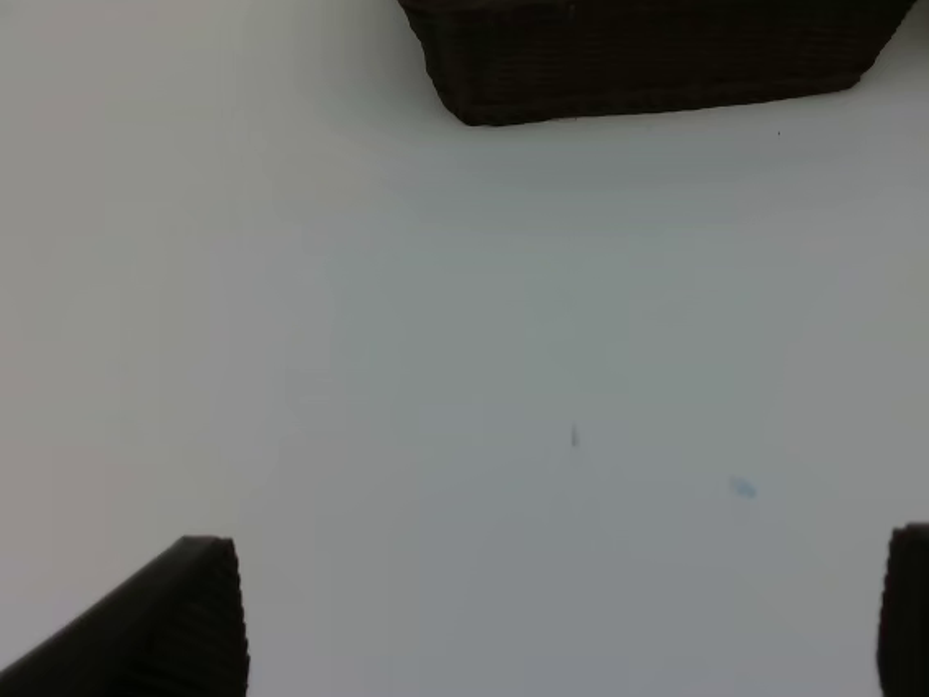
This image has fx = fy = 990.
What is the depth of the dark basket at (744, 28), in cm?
49.7
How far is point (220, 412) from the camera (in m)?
0.424
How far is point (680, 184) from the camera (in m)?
0.507
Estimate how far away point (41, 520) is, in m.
0.393
